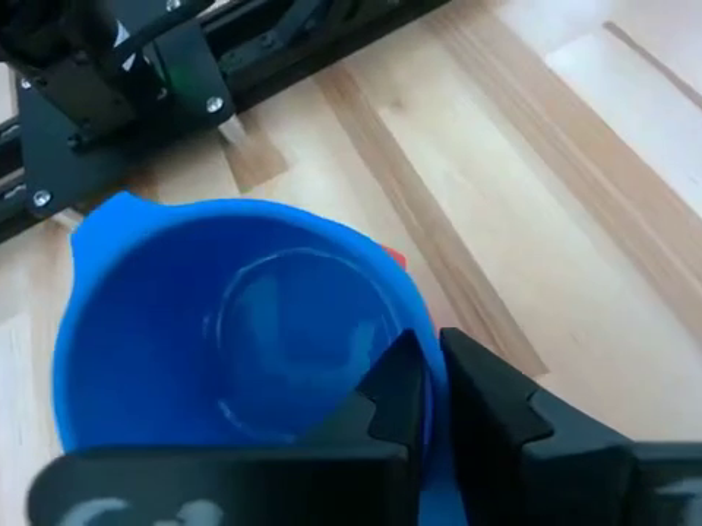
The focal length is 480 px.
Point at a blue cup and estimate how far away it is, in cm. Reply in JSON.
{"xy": [243, 304], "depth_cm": 13.2}
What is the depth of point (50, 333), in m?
0.24
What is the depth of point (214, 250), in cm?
11.5
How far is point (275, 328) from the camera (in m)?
0.13
